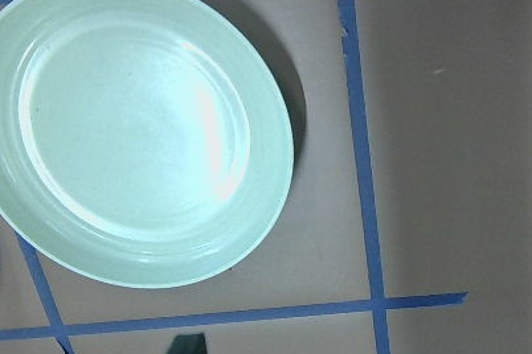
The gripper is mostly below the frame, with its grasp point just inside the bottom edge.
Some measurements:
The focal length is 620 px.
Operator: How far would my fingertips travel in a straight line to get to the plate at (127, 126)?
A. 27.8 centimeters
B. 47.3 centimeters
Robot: A.
